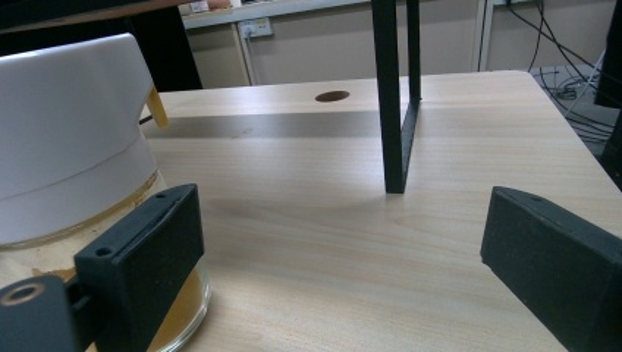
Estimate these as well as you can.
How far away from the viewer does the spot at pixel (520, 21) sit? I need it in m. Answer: 1.2 meters
